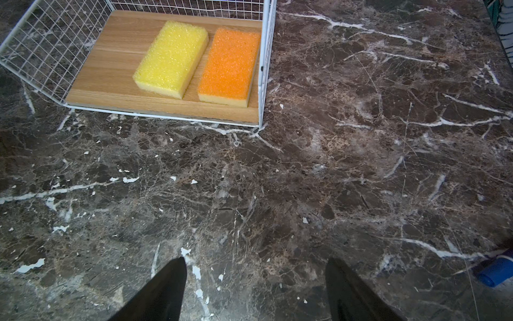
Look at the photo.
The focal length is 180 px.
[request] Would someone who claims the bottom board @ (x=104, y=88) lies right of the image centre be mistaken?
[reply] yes
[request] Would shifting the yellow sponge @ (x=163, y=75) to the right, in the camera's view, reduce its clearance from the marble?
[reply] yes
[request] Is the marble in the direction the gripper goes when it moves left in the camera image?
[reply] no
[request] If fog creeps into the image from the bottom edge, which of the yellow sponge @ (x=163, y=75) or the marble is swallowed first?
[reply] the marble
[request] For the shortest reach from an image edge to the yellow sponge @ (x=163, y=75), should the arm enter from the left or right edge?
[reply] left
